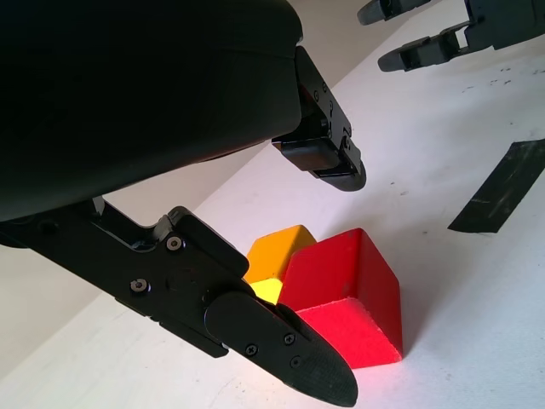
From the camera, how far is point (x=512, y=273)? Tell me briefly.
Approximately 15.7 centimetres.
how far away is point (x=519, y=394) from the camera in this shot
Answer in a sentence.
Its depth is about 12.9 centimetres.
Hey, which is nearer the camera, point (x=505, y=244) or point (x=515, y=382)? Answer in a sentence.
Point (x=515, y=382) is the nearer one.
